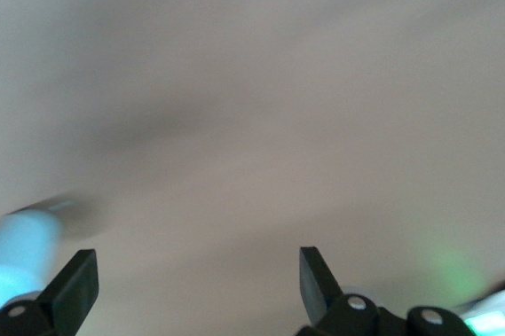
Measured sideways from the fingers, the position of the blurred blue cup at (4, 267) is 18 centimeters left.
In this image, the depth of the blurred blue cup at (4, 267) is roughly 30 centimeters.
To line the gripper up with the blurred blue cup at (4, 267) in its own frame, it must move 8 centimeters down.
